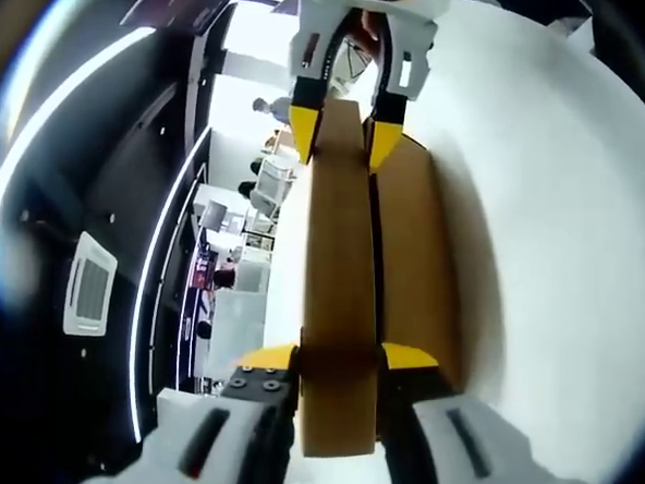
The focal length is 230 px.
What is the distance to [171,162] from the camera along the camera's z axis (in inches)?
139.53

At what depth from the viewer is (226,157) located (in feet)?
17.60

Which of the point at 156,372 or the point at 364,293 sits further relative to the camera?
the point at 156,372

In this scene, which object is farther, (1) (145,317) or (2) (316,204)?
(1) (145,317)

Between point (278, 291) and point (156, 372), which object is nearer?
point (278, 291)

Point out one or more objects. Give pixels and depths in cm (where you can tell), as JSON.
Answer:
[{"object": "desk", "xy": [557, 198]}, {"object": "brown box", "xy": [415, 254], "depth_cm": 17.7}, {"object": "lid", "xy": [338, 264], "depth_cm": 13.6}]

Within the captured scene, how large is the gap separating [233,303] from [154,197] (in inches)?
139.35

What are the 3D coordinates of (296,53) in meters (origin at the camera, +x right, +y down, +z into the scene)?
(-0.020, -0.131, 0.119)

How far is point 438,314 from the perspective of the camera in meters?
0.17

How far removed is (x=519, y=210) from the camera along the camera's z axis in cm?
13.4

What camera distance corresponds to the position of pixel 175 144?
11.490 feet

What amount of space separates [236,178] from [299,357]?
609.1 cm

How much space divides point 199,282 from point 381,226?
3628 mm

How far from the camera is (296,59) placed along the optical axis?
122 mm

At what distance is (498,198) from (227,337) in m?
1.14

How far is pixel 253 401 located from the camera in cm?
6.5

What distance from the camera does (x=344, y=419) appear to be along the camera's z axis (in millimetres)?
101

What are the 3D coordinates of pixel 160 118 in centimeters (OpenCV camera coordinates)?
(-272.3, -206.2, 269.3)
